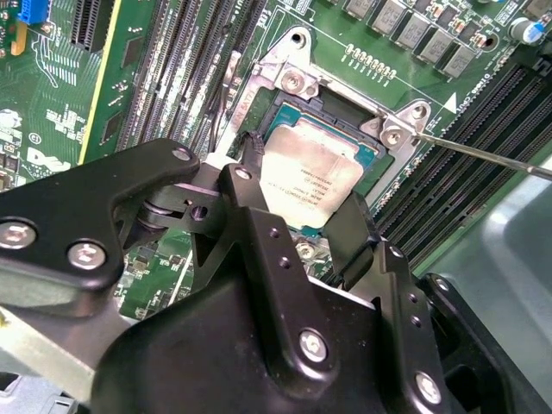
What's the camera's distance to the socket located at 298,82?
13.0 cm.

What's the camera's distance to the cpu located at 310,177?
14.8 cm.

What's the camera's distance to the point at 81,61?
13.1 cm.

